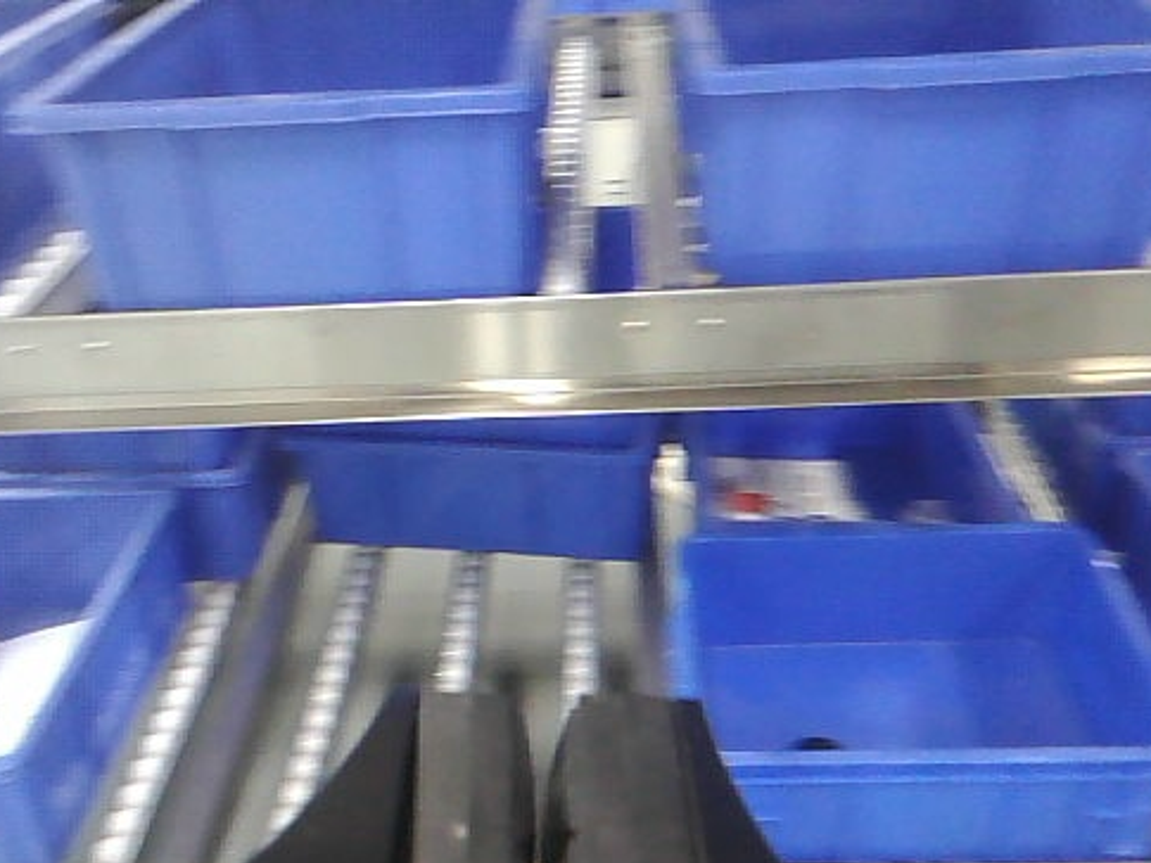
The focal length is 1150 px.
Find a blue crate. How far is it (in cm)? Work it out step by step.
Pixel: (950, 693)
Edge pixels: (932, 528), (937, 860)
Span in the image = √((937 − 932)² + (860 − 528)²) = 332 px
Actual span ≈ 36.0 cm
Distance = focal length × actual span ÷ span in the image = 1150 × 36.0 ÷ 332 = 124.7 cm
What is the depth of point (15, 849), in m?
1.125
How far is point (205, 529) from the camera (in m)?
1.453
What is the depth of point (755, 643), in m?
1.415
